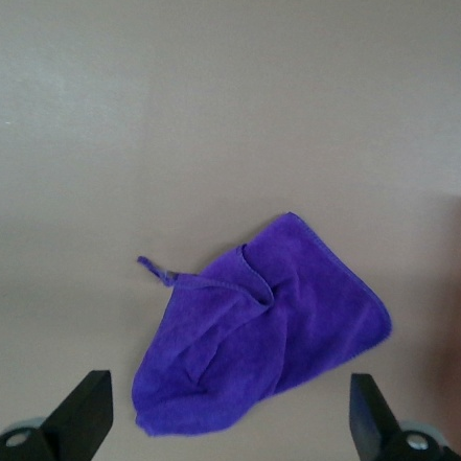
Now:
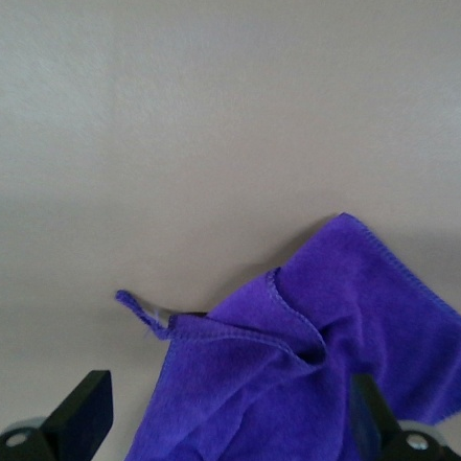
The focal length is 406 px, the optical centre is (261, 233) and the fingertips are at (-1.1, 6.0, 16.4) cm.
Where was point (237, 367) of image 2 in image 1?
[215, 305]
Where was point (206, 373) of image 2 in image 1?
[195, 312]
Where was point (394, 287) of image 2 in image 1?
[322, 263]
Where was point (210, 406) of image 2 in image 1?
[197, 331]
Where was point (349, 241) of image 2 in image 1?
[292, 231]
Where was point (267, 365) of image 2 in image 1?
[235, 304]
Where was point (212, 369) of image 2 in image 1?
[199, 309]
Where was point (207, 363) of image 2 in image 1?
[196, 306]
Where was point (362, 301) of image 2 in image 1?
[300, 271]
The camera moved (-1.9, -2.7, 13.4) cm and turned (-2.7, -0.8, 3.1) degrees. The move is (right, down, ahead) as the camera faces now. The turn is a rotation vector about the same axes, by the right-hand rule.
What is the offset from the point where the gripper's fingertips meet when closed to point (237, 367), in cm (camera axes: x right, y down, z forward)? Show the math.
Same point in image 1: (215, 305)
Lens distortion: small
With the camera's turn undone = (215, 305) rotated by (2.7, 0.8, -3.1) degrees = (224, 288)
Shift in y = 288 - 367 = -79 px
Pixels from centre = 288 - 233 = 55 px
Depth = (focal length * move down - pixels from centre * move ahead) / shift = (406 * (-2.7) - 55 * 13.4) / (-79) = (-1096.2 - 737) / (-79) = -1833.2 / (-79) = 23.2 cm
Right of the camera = (x - centre x) * depth / focal length = (237 - 261) * 23.2 / 406 = -1.4 cm
Down from the camera = (y - centre y) * depth / focal length = (367 - 233) * 23.2 / 406 = 7.7 cm
From the fingertips = (right, down, depth) - fingertips = (-1.4, 7.7, 23.2) - (-1.1, 6.0, 16.4) = (-0.3, 1.7, 6.8) cm
Would closing now pinch that exact spot? no
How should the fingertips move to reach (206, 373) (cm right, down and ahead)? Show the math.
Same point in image 1: (195, 312)
Lens distortion: small
With the camera's turn undone = (195, 312) rotated by (2.7, 0.8, -3.1) degrees = (205, 295)
Shift in y = 295 - 373 = -78 px
Pixels from centre = 295 - 233 = 62 px
Depth = (focal length * move down - pixels from centre * move ahead) / shift = (406 * (-2.7) - 62 * 13.4) / (-78) = (-1096.2 - 830.8) / (-78) = -1927 / (-78) = 24.7 cm
Right of the camera = (x - centre x) * depth / focal length = (206 - 261) * 24.7 / 406 = -3.3 cm
Down from the camera = (y - centre y) * depth / focal length = (373 - 233) * 24.7 / 406 = 8.5 cm
From the fingertips = (right, down, depth) - fingertips = (-3.3, 8.5, 24.7) - (-1.1, 6.0, 16.4) = (-2.2, 2.5, 8.3) cm
Would closing now pinch that exact spot? no
